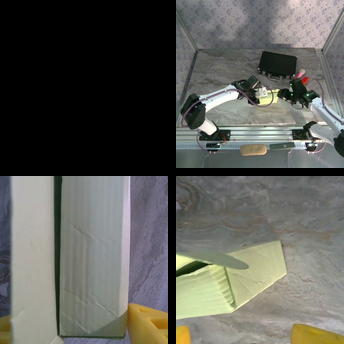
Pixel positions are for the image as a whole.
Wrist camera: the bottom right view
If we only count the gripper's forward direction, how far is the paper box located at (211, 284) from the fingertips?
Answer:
3.9 cm ahead.
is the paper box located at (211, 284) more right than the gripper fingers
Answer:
nope
